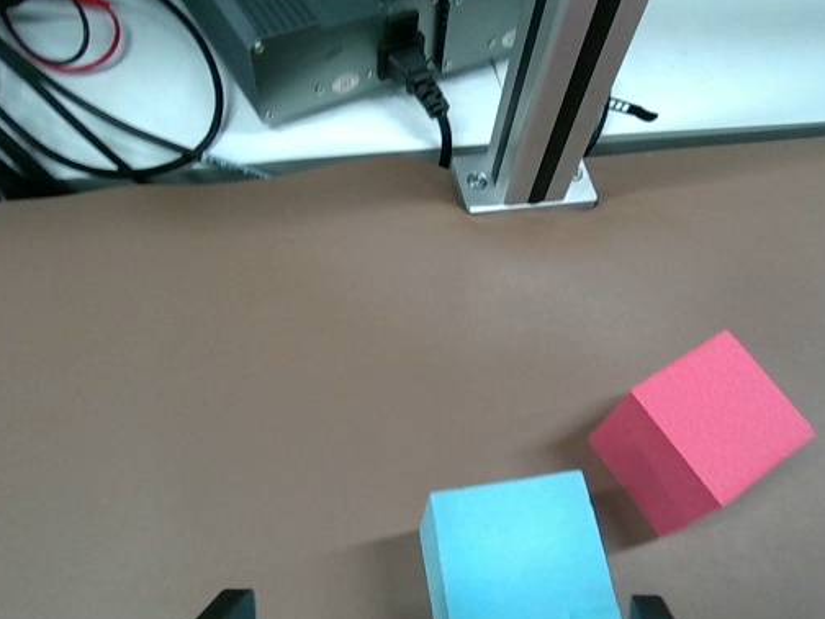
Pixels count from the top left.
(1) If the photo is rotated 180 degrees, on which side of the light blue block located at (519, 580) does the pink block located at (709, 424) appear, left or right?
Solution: left
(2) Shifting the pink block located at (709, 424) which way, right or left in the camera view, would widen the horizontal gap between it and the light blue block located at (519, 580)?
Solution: right
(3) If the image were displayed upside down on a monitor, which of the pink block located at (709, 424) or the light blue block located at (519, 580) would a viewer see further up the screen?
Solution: the light blue block
